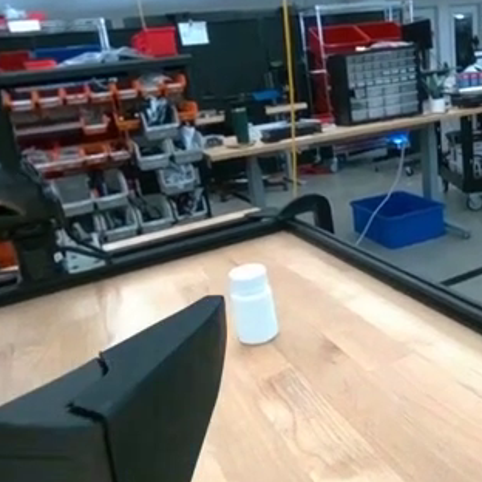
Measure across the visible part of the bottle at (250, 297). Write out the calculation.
Physical size: about 7.7 cm
Endpoints: (245, 264), (259, 343)
Size in pixels = sqrt((259 - 245)^2 + (343 - 264)^2) = 80 px
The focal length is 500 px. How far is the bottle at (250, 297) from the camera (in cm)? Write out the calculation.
Depth = focal length * physical size / size in pixels = 500 * 7.7 / 80 = 48.1 cm
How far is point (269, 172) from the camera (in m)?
3.661
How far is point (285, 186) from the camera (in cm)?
374.2
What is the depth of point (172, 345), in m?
0.079
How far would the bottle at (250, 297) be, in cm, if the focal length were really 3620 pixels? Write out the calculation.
Depth = focal length * physical size / size in pixels = 3620 * 7.7 / 80 = 348.4 cm
